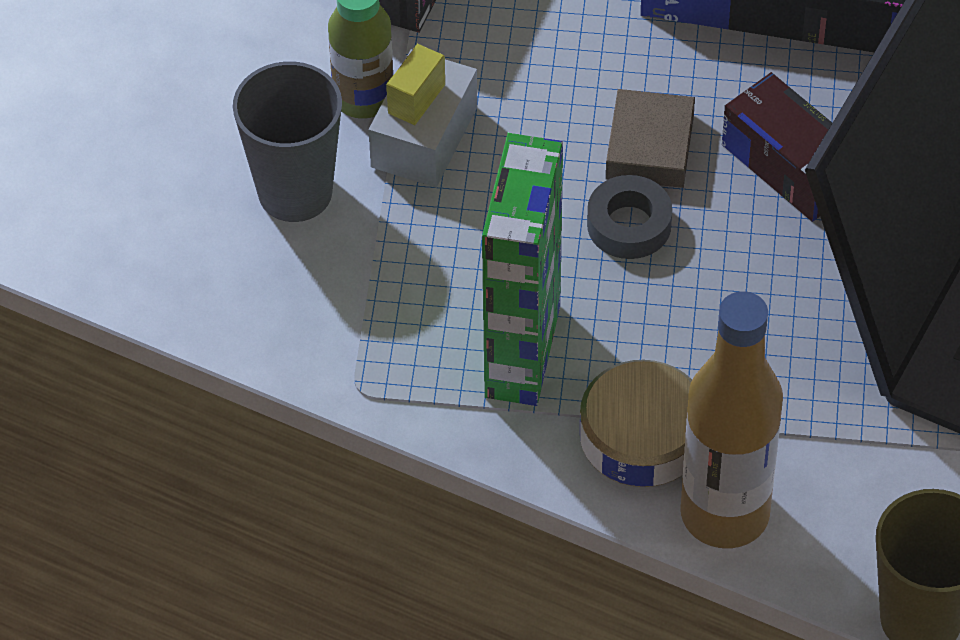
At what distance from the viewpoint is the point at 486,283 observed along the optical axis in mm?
2223

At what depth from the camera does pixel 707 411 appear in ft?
7.06

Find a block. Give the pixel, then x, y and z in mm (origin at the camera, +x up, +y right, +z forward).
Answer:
(430,134), at (131, -35, 2411)

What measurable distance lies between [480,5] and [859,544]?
20.89 inches

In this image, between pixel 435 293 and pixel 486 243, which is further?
pixel 435 293

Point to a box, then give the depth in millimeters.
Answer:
(776, 138), 2401 millimeters

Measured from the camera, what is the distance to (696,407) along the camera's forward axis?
2161 millimetres

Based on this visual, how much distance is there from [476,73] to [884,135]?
34.3 centimetres

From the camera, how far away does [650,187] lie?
241.3 centimetres

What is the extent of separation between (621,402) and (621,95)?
10.81 inches

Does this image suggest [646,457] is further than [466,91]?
No

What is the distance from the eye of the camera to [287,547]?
2977 mm

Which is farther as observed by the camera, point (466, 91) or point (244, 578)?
point (244, 578)

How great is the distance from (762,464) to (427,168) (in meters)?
0.38

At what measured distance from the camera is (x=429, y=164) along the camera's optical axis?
2419mm

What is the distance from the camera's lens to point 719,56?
2.50 meters

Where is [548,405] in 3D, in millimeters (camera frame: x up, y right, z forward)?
(-58, 47, 2331)

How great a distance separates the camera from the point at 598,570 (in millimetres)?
2960

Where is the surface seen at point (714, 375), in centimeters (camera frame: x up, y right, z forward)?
(-3.5, 14.7, 213.8)
